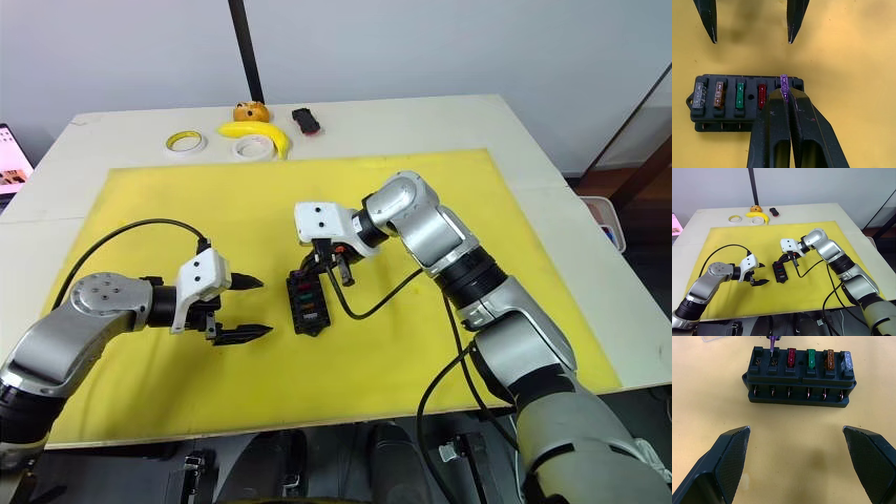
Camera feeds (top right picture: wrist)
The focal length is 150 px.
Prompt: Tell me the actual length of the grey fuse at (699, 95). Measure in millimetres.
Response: 20 millimetres

